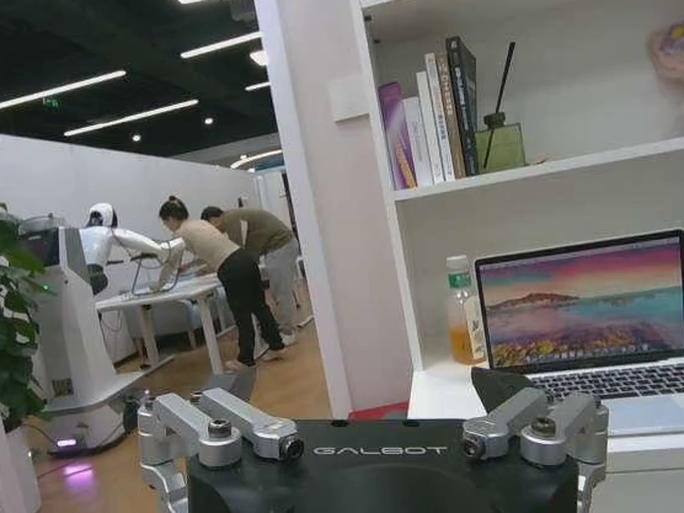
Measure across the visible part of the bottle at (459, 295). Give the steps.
Physical size: about 20.4 cm
Edge pixels: (455, 256), (468, 363)
Apparent size = sqrt((468 - 455)^2 + (363 - 256)^2) = 108 px
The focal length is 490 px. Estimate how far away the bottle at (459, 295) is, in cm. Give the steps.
Distance = focal length * physical size / apparent size = 490 * 20.4 / 108 = 92.6 cm
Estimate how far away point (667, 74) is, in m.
0.963
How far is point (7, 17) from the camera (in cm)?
475.1
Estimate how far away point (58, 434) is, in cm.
266.8
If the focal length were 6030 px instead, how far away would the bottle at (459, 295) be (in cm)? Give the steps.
Distance = focal length * physical size / apparent size = 6030 * 20.4 / 108 = 1139.0 cm
